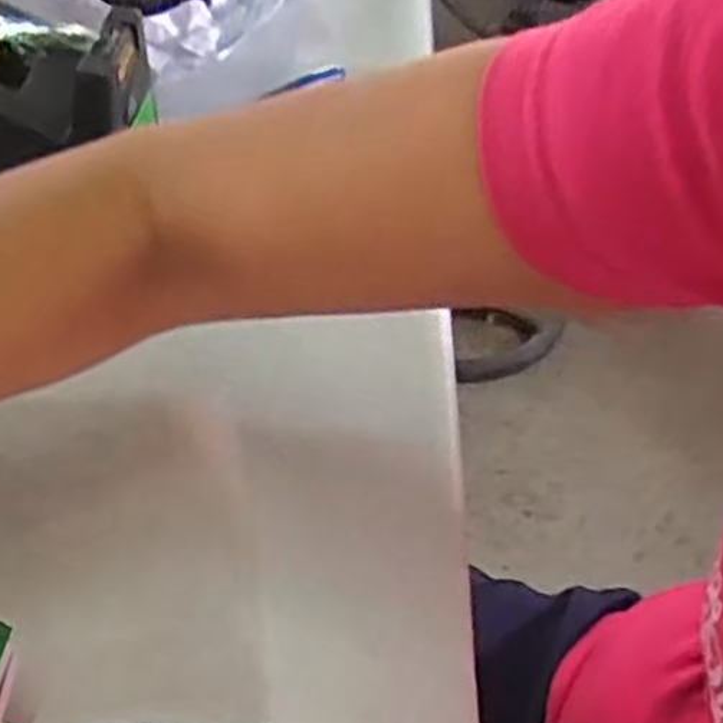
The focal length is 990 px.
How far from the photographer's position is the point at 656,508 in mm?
1334

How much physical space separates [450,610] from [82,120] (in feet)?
0.845

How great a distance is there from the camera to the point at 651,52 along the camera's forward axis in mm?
228

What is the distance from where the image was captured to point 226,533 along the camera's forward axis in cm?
37.9

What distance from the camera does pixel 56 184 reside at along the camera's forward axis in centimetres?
28.8

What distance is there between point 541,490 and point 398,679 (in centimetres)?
103.4

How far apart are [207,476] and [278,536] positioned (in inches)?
1.54

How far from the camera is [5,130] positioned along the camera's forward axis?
0.428m

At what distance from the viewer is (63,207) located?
28.3 cm

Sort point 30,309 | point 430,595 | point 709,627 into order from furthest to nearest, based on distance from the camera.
point 430,595, point 709,627, point 30,309

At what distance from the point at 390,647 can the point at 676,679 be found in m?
0.147

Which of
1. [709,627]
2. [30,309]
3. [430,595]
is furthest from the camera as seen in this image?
[430,595]

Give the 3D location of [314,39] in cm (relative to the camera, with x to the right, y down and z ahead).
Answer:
(-3.0, -18.5, 58.3)

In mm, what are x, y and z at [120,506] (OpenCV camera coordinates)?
(-96, 58, 380)

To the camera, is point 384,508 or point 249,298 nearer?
point 249,298

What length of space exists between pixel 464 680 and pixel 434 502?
7.6 cm

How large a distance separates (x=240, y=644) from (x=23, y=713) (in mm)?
80

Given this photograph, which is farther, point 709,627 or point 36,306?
point 709,627

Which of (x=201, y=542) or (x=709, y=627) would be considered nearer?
(x=709, y=627)

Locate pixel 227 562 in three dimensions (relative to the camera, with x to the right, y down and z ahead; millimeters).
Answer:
(-52, 78, 371)

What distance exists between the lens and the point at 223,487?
0.391 metres

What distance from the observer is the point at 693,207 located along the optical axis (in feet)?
0.769

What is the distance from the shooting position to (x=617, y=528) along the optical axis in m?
1.331
